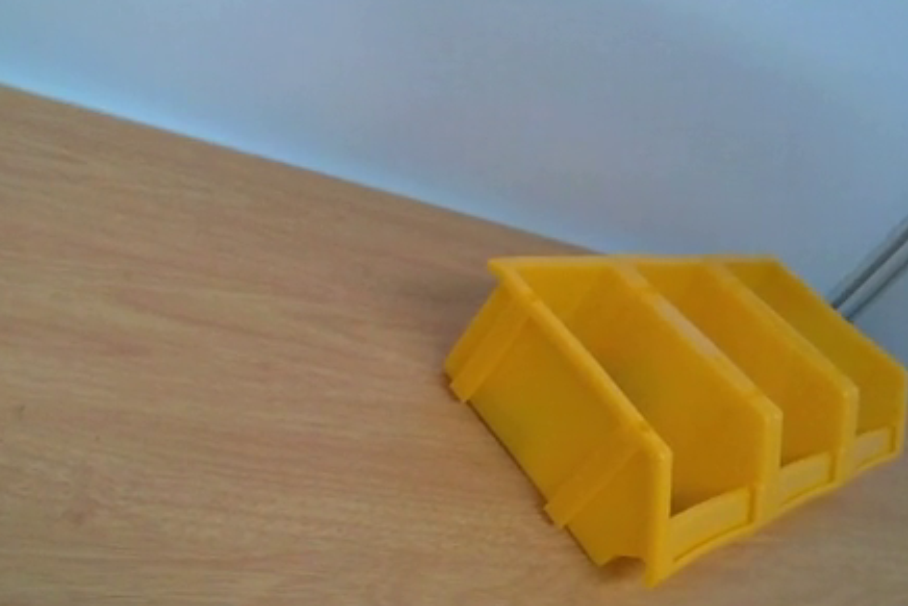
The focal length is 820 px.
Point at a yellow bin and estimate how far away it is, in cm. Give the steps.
Position in the image: (675, 398)
Edges: (614, 258), (756, 525)
Size in the image = sqrt((756 - 614)^2 + (525 - 258)^2) = 302 px
Actual size: about 17.6 cm
Distance from the camera = focal length * actual size / size in the image = 820 * 17.6 / 302 = 47.8 cm
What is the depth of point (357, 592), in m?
0.341
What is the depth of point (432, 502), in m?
0.399
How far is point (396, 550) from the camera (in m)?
0.368
